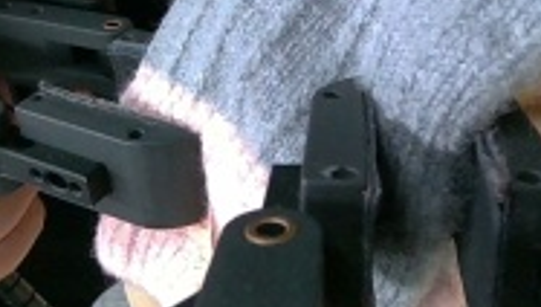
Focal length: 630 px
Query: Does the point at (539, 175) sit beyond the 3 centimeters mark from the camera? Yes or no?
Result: Yes.
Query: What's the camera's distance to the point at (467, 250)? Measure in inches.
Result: 3.4 inches, roughly.
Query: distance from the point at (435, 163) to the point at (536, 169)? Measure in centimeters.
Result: Somewhere around 1.7 centimeters.
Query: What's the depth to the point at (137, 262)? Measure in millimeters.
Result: Approximately 164 millimeters.
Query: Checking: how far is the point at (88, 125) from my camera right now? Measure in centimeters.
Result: About 13.6 centimeters.
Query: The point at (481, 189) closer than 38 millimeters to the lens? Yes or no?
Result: No.
